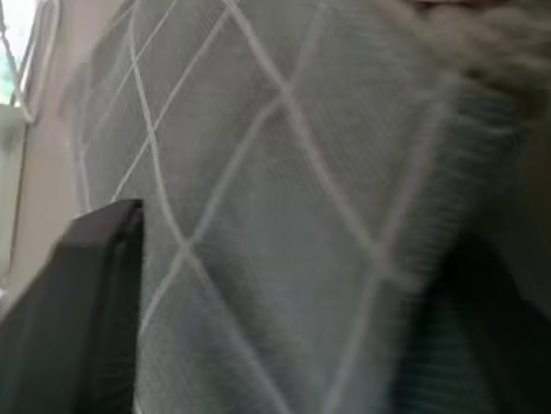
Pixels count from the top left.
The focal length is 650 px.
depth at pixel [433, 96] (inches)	3.0
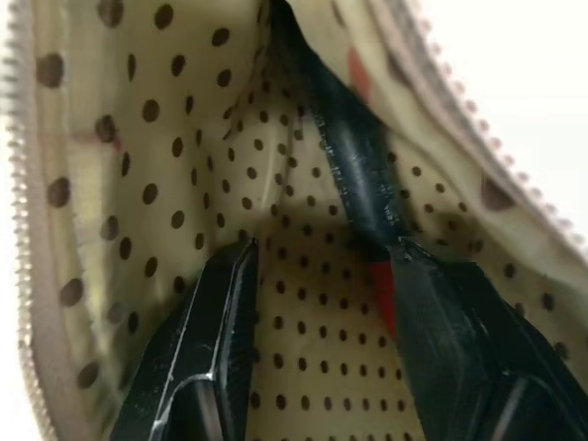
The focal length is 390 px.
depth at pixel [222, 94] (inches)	3.3
